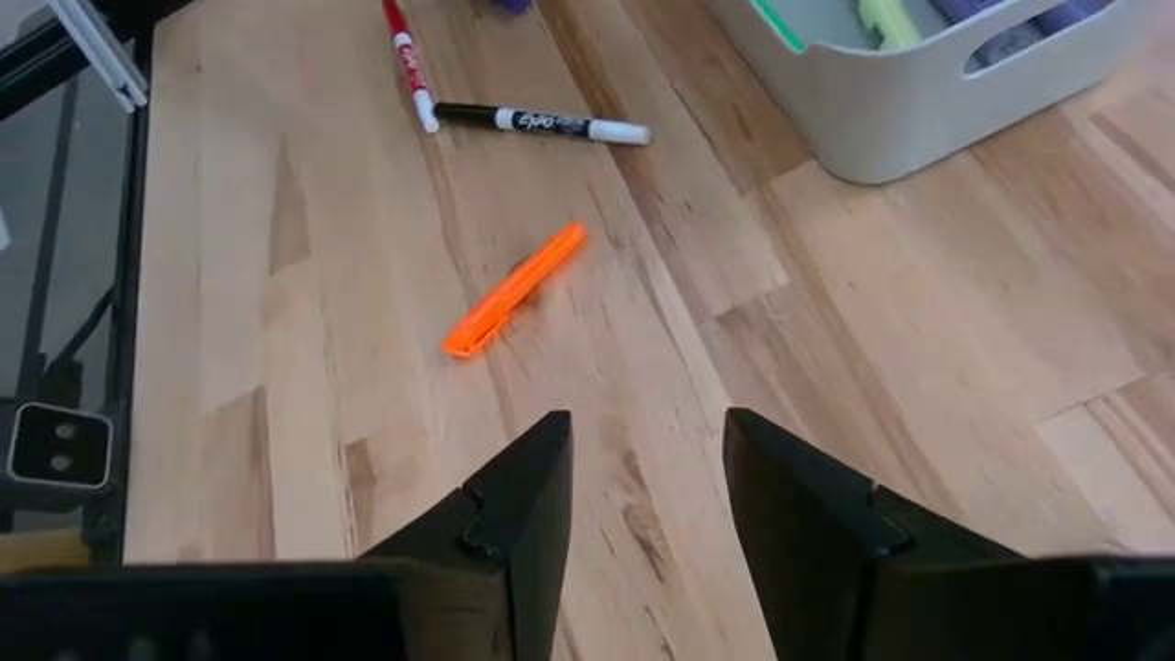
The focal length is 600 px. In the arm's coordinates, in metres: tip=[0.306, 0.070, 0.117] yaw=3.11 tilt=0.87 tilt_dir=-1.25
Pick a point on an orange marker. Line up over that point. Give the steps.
Orange marker: at (487, 318)
Where the gripper would land: (758, 521)
Gap right in the picture ≈ -0.111 m
Gap up in the picture ≈ 0.095 m
Picture right, in the arm's axes = (cos(yaw), sin(yaw)) = (cos(3.11), sin(3.11)) = (-1.000, 0.032)
Picture up, in the arm's axes = (-sin(yaw), cos(yaw)) = (-0.032, -1.000)
Move = gap right × picture right + gap up × picture up = -0.111 × (-1.000, 0.032) + 0.095 × (-0.032, -1.000) = (0.108, -0.099) m
Goal = tip + move = (0.306, 0.070) + (0.108, -0.099) = (0.414, -0.029) m
Length of the move = √(0.108² + (-0.099)²) = 0.147 m
Lined up to begin with (within 0.02 m)? 0.147 ≥ 0.02, so no
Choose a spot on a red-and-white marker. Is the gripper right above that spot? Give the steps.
Red-and-white marker: at (414, 83)
Where the gripper would land: (758, 521)
Gap right in the picture ≈ -0.173 m
Gap up in the picture ≈ 0.264 m
Picture right, in the arm's axes = (cos(yaw), sin(yaw)) = (cos(3.11), sin(3.11)) = (-1.000, 0.032)
Picture up, in the arm's axes = (-sin(yaw), cos(yaw)) = (-0.032, -1.000)
Move = gap right × picture right + gap up × picture up = -0.173 × (-1.000, 0.032) + 0.264 × (-0.032, -1.000) = (0.165, -0.270) m
Goal = tip + move = (0.306, 0.070) + (0.165, -0.270) = (0.471, -0.200) m
Length of the move = √(0.165² + (-0.270)²) = 0.316 m
Lined up (within 0.02 m)? 0.316 ≥ 0.02, so no
